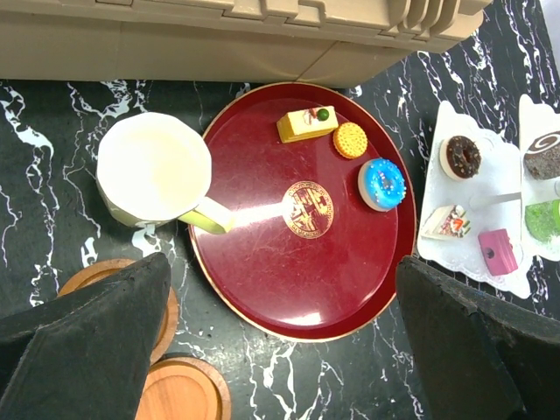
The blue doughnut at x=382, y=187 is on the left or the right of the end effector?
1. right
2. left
1.
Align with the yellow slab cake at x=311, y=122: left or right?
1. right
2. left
1.
